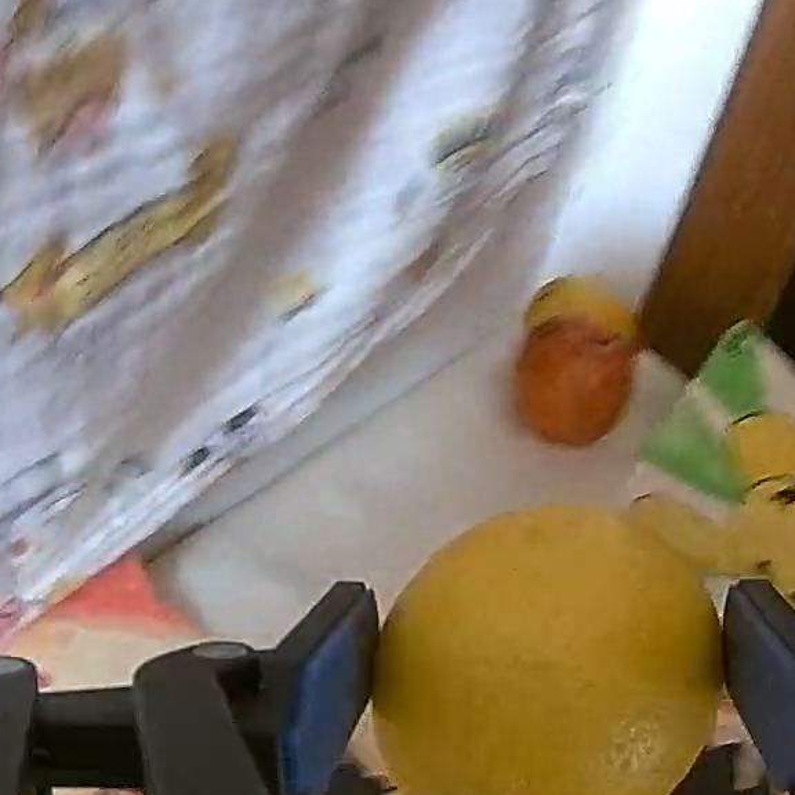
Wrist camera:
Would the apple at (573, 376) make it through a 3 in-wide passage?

yes

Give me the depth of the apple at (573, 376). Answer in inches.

20.1

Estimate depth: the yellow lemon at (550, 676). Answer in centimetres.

12.3

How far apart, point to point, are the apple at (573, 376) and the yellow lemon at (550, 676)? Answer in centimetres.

38.9

